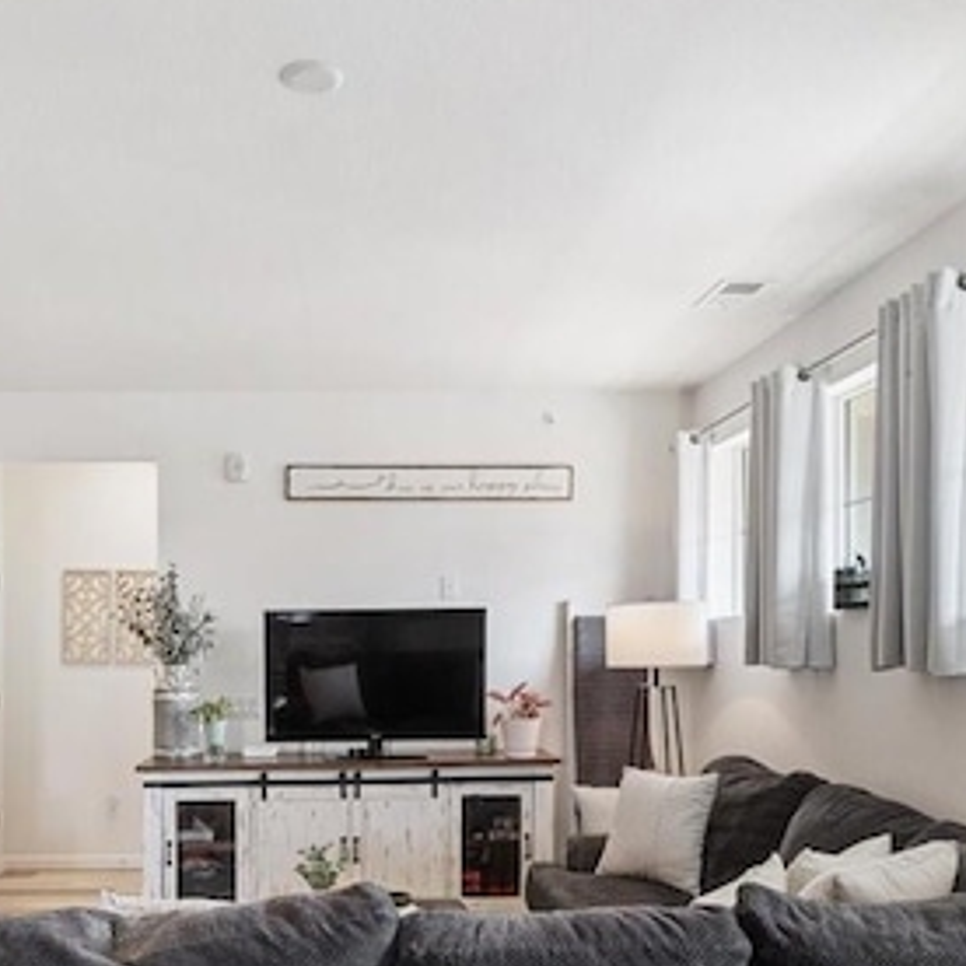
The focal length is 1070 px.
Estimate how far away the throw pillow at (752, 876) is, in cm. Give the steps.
Edges: (694, 905), (780, 856)
Real size ≈ 24.8 cm
Size in pixels = sqrt((780 - 694)^2 + (905 - 856)^2) = 99 px
Distance = focal length * real size / size in pixels = 1070 * 24.8 / 99 = 268.0 cm
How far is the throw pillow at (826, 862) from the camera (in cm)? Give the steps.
Edges: (785, 882), (890, 834)
Real size ≈ 29.2 cm
Size in pixels = sqrt((890 - 785)^2 + (882 - 834)^2) = 115 px
Distance = focal length * real size / size in pixels = 1070 * 29.2 / 115 = 271.7 cm
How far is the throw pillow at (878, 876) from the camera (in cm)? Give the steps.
Edges: (797, 891), (959, 868)
Real size ≈ 36.2 cm
Size in pixels = sqrt((959 - 797)^2 + (891 - 868)^2) = 164 px
Distance = focal length * real size / size in pixels = 1070 * 36.2 / 164 = 236.2 cm
